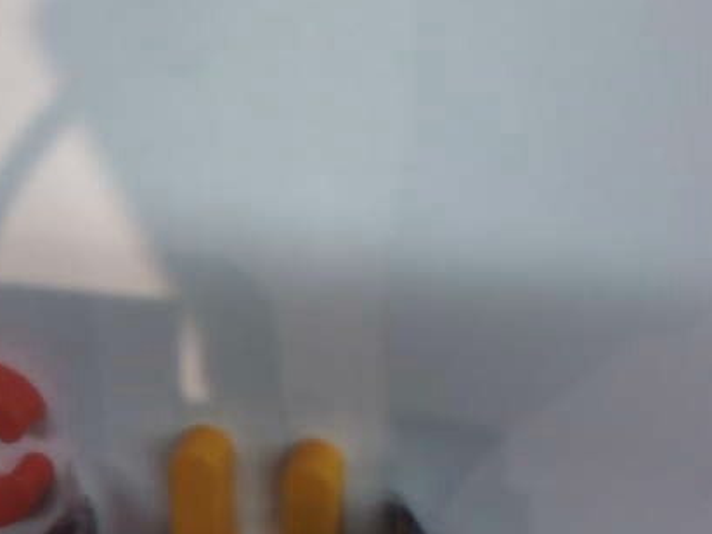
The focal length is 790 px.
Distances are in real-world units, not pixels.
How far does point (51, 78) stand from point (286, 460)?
2.20 inches

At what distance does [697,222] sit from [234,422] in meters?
0.060

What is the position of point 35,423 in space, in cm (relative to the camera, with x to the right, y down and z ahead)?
(-4.4, 2.1, 10.8)

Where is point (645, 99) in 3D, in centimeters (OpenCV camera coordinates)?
(3.0, -1.7, 8.3)

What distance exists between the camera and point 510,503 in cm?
10.2

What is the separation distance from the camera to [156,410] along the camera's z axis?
104 mm

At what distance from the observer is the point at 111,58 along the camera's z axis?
3.46 inches

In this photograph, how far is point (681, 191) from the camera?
0.085 metres

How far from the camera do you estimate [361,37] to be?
8.4cm

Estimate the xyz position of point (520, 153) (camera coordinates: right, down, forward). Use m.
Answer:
(0.018, -0.012, 0.086)

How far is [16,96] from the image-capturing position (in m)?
0.091

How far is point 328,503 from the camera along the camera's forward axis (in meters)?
0.101

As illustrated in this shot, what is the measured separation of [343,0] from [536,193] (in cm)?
3.0

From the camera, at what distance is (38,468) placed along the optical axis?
0.109m

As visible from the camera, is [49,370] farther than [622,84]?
Yes

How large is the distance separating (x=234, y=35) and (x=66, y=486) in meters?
0.067

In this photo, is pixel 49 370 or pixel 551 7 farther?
pixel 49 370

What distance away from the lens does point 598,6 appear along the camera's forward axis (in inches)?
3.14

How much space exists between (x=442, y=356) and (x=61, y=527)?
0.048 meters

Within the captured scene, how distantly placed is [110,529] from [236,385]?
31 millimetres
